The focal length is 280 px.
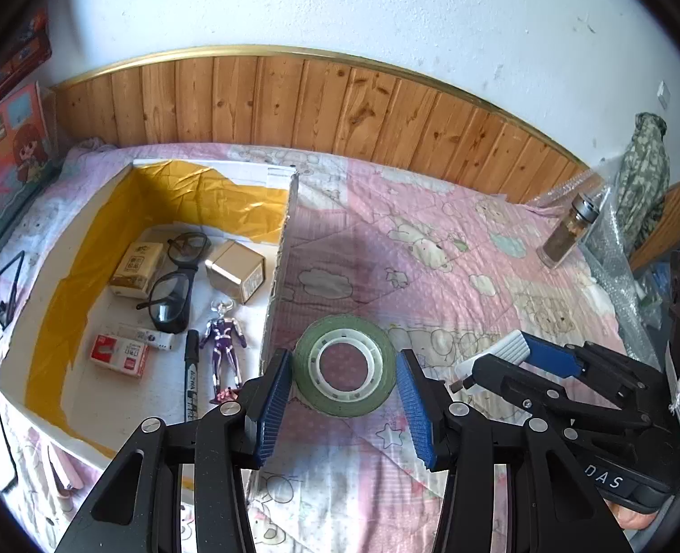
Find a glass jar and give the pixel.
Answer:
(566, 231)

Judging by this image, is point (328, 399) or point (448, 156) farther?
point (448, 156)

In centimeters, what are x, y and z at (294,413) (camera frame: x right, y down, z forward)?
(-4.3, 12.9, 23.7)

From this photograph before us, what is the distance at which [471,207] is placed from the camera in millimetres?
566

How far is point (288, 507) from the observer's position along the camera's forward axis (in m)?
0.176

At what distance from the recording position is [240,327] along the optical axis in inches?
11.13

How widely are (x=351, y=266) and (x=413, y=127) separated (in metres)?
0.372

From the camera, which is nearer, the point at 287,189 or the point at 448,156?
the point at 287,189

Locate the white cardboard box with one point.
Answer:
[278, 255]

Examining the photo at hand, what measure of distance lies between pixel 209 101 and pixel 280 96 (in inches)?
6.04

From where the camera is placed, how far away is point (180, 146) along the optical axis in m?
0.473

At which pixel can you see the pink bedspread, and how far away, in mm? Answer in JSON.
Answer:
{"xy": [436, 265], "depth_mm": 411}

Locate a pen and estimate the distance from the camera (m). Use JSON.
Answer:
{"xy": [192, 372], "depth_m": 0.226}

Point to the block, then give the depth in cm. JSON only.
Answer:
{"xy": [494, 353], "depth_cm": 13.6}

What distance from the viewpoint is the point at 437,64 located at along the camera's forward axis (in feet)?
1.345

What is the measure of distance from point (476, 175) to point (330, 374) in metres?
0.673

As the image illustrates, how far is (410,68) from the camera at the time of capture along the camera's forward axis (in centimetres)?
42.3

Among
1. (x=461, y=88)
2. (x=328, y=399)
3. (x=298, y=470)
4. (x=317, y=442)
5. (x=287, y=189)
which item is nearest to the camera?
(x=328, y=399)

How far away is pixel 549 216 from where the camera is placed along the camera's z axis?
2.139ft

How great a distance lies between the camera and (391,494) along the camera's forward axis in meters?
0.197

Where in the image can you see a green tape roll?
[345, 371]

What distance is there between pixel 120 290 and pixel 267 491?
0.270m

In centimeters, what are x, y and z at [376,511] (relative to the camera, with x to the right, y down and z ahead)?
(3.2, 21.3, 18.4)
